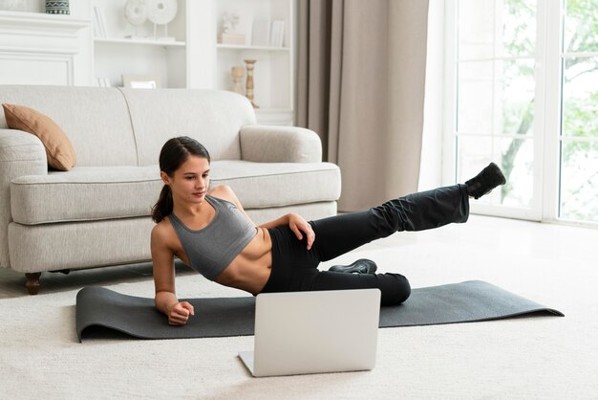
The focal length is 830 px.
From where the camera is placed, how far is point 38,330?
256 centimetres

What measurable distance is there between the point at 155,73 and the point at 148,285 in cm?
250

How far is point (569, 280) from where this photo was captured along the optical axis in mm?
3242

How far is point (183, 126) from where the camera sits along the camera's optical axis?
414 cm

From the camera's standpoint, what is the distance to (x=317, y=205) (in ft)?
12.5

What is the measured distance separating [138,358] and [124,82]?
319cm

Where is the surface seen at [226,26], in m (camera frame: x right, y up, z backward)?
(-0.49, 1.17, -5.59)

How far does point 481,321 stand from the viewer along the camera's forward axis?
8.58ft

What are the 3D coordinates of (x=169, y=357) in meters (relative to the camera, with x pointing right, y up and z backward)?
(-0.35, -0.43, -2.26)

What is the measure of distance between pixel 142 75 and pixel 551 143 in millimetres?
2520

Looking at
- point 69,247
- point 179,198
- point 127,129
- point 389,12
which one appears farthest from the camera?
point 389,12

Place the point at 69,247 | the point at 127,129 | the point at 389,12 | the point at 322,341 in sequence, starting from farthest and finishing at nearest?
the point at 389,12 → the point at 127,129 → the point at 69,247 → the point at 322,341

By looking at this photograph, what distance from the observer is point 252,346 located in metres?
2.35

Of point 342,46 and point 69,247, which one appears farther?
point 342,46

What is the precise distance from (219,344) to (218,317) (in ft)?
0.85

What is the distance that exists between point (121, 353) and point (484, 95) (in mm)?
3461

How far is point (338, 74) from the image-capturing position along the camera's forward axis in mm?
5379

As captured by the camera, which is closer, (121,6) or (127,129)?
(127,129)

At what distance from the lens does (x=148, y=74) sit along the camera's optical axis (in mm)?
5328

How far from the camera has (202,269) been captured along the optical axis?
255 cm

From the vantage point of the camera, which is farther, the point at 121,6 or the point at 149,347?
the point at 121,6

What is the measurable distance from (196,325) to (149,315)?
0.17m

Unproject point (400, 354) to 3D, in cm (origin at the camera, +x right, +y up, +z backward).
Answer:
(28, -42, -228)
